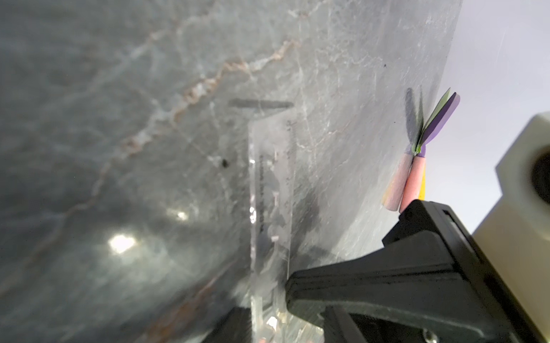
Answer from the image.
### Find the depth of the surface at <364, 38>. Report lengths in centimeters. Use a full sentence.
From the lens, the surface at <364, 38> is about 12.1 cm away.

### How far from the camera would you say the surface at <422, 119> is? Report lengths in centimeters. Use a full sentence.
Along the camera's viewing axis, the surface at <422, 119> is 36.8 cm out.

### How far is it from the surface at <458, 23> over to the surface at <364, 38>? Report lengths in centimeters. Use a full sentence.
Measured point to point, the surface at <458, 23> and the surface at <364, 38> are 42.7 cm apart.

